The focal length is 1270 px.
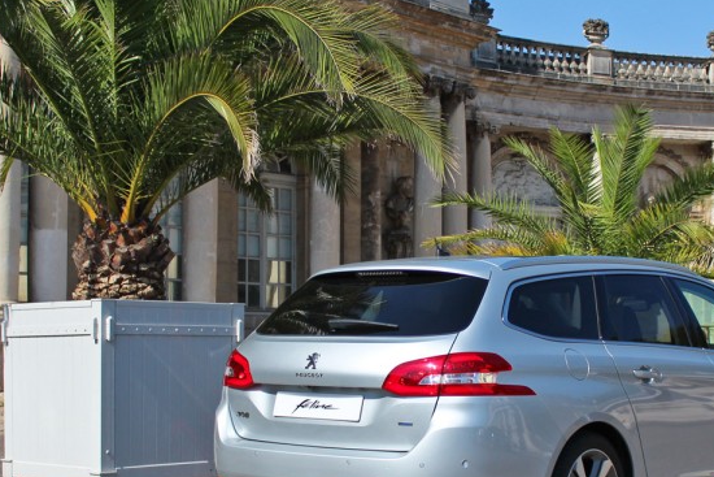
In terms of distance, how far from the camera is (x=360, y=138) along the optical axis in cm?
1232

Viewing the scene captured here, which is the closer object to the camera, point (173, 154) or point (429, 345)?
point (429, 345)

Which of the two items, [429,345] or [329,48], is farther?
[329,48]

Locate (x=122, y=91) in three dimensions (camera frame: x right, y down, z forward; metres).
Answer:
(-1.97, -1.23, 10.90)

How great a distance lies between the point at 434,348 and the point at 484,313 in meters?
0.37

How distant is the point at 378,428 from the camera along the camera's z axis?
6.35 metres

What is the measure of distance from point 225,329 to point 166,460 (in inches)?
44.3

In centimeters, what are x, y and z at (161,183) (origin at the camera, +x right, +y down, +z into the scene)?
(-170, -47, 1122)

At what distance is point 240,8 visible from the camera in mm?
10730

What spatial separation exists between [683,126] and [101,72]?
82.3 feet

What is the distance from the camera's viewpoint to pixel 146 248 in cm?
1101

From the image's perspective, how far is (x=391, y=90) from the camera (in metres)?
11.2

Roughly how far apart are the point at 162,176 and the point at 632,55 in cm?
2444

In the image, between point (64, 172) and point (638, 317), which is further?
point (64, 172)

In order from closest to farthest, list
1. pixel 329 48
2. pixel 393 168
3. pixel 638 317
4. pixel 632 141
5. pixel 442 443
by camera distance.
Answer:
pixel 442 443
pixel 638 317
pixel 329 48
pixel 632 141
pixel 393 168

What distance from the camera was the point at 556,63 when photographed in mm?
32530

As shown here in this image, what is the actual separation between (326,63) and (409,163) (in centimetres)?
1911

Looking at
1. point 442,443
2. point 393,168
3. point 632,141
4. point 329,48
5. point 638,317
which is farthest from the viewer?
point 393,168

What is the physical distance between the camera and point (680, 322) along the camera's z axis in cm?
783

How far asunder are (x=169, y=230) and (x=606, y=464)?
18.4 meters

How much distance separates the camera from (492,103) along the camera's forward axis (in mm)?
31213

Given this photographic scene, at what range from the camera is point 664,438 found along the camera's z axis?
7183 millimetres

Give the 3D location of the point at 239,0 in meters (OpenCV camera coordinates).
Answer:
(-0.97, -1.98, 10.74)
